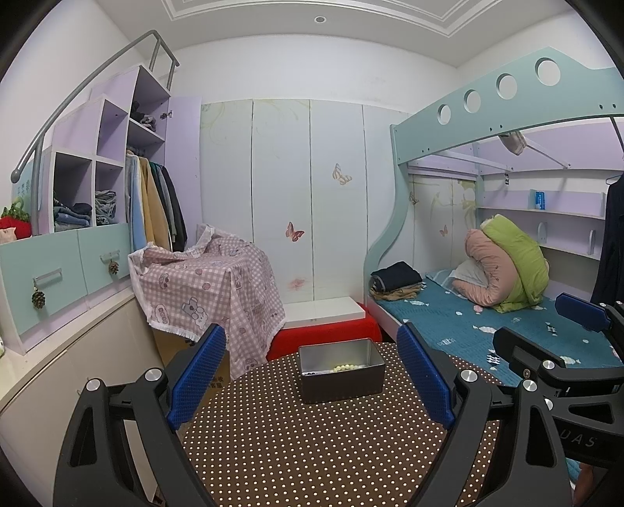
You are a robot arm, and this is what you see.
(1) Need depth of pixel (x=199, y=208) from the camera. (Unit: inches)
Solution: 56.0 in
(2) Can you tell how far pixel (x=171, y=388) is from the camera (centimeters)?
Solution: 7.2 cm
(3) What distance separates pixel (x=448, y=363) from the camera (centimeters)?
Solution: 8.0 cm
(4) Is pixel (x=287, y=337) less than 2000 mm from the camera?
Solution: Yes
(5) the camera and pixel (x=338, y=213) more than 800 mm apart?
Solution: Yes
